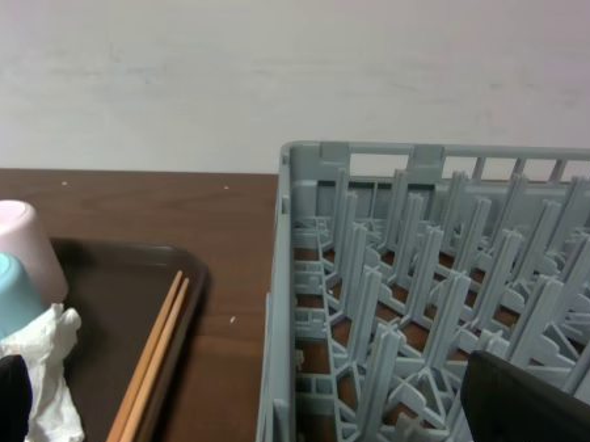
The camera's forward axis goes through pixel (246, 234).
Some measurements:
Q1. From the gripper camera's point of view, where exactly is the white cup? Please answer with x, y, z in centimetres using the axes x right, y down, z forward.
A1. (-18.1, -0.5, 31.3)

